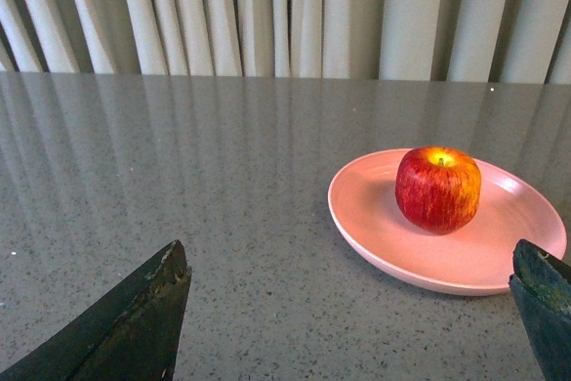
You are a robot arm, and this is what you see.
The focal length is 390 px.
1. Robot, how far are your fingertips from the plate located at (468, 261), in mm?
247 millimetres.
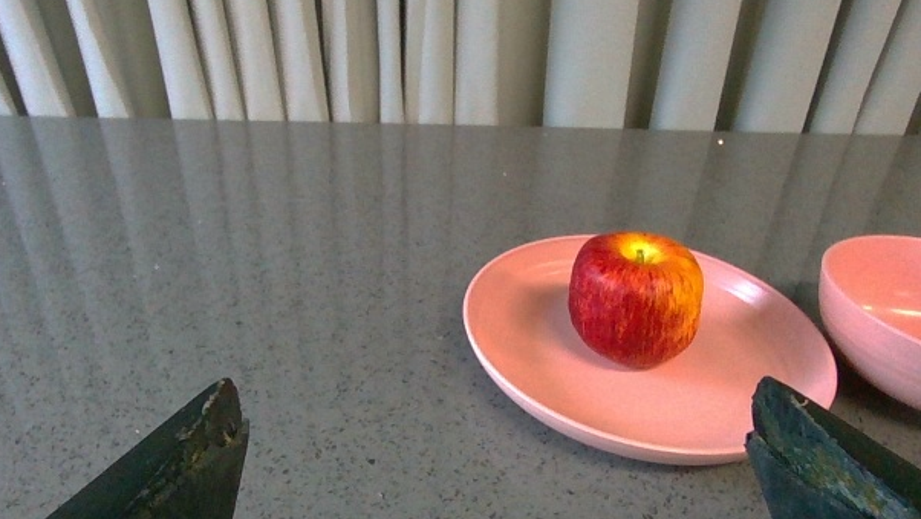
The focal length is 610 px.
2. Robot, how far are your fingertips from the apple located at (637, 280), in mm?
223 millimetres.
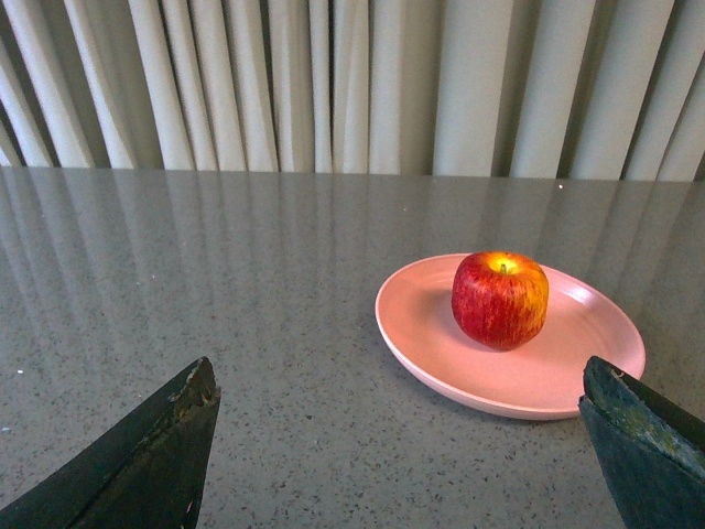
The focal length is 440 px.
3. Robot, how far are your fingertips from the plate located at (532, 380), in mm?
247 millimetres.
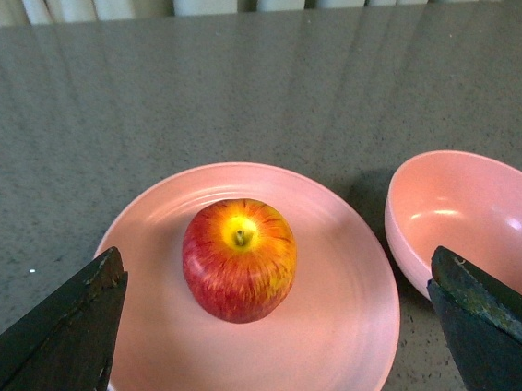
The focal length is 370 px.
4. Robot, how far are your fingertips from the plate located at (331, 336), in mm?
164 millimetres.
